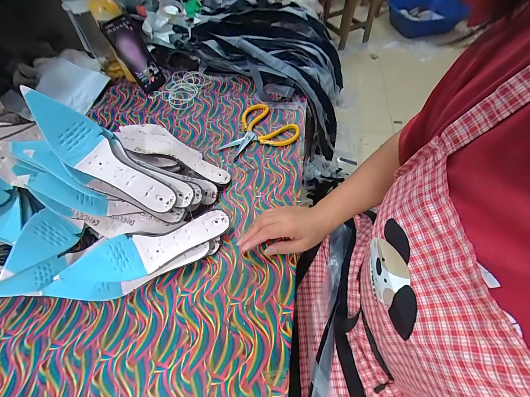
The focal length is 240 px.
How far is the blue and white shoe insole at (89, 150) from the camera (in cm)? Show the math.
Edges: (21, 92), (175, 195)
Actual span across the view ≈ 28.1 cm
Span in the image = √((175 − 21)² + (195 − 92)²) = 185 px
Depth = focal length × actual span / span in the image = 240 × 28.1 / 185 = 36.5 cm
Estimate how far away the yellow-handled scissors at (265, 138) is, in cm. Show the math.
Edges: (269, 107), (232, 159)
Actual span across the view ≈ 15.0 cm
Span in the image = √((269 − 232)² + (159 − 107)²) = 64 px
Depth = focal length × actual span / span in the image = 240 × 15.0 / 64 = 56.2 cm
